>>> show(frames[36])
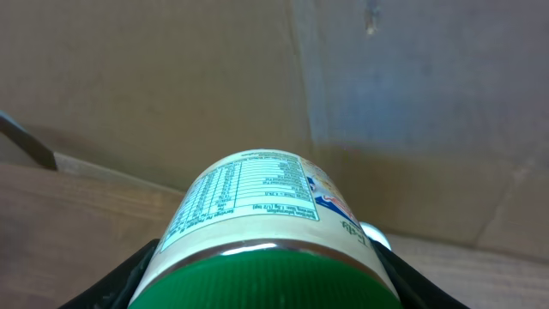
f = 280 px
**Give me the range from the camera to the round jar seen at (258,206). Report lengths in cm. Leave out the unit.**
7.6

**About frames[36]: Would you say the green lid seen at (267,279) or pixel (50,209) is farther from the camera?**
pixel (50,209)

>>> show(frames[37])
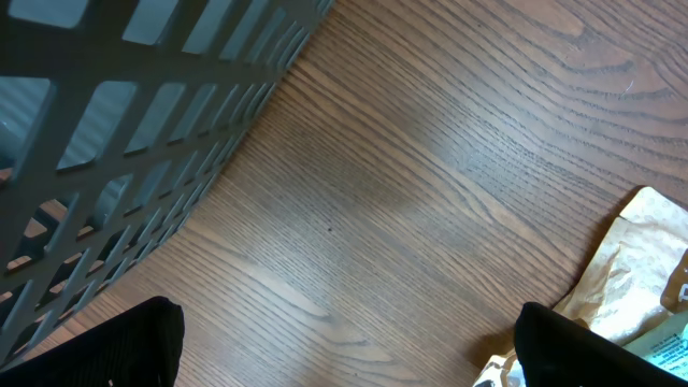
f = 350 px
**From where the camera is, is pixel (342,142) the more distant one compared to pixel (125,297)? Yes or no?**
No

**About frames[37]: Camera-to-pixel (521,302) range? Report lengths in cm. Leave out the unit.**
27.6

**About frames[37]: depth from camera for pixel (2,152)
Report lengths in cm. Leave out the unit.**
28.7

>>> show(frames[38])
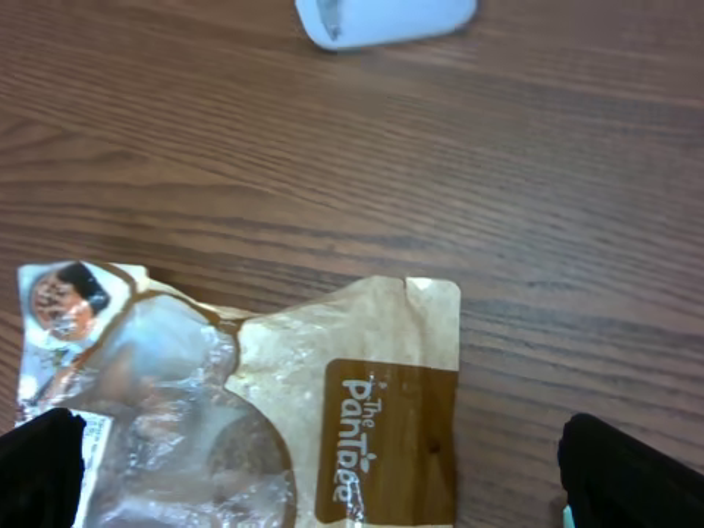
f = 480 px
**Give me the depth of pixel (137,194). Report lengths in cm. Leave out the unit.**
28.0

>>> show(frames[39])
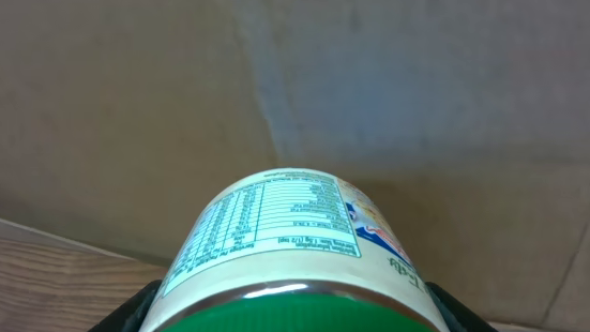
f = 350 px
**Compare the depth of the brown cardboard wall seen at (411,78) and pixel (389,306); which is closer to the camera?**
pixel (389,306)

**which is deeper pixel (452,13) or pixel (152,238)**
pixel (152,238)

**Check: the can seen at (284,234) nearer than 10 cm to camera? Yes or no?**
Yes

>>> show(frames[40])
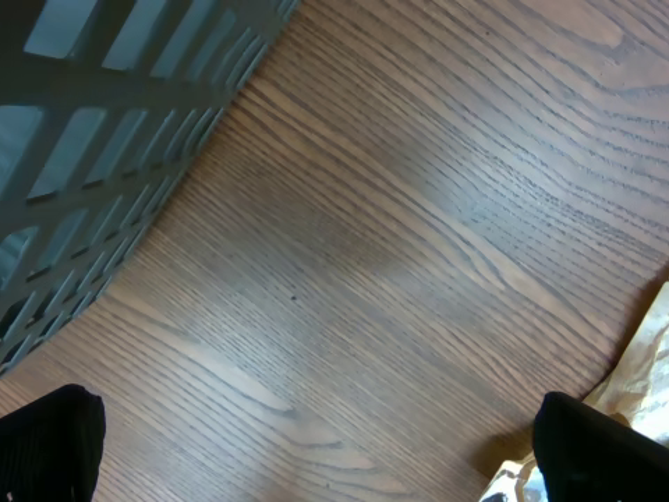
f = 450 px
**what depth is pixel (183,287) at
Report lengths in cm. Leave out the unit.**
29.1

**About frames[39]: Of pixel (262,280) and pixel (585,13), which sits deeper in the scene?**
pixel (585,13)

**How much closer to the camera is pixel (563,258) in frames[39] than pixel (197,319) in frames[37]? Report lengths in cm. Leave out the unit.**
16.2

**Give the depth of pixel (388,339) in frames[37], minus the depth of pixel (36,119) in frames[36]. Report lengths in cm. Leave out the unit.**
-14.0

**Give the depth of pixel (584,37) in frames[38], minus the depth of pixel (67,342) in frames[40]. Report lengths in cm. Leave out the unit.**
-6.5

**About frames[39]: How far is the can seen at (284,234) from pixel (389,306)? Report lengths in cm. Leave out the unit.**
2.7

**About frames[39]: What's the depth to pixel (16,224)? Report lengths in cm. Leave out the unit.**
40.7

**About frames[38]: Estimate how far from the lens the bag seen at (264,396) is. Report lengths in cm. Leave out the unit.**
21.4

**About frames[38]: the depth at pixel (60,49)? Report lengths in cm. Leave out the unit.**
30.7

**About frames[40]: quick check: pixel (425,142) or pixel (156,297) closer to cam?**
pixel (425,142)

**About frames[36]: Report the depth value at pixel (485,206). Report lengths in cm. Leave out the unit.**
22.6

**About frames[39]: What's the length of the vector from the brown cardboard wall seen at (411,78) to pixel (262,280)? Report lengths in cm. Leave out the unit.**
10.4

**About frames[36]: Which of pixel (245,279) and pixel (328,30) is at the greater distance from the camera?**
pixel (328,30)

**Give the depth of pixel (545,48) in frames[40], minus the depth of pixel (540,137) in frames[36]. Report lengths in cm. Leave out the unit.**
6.8

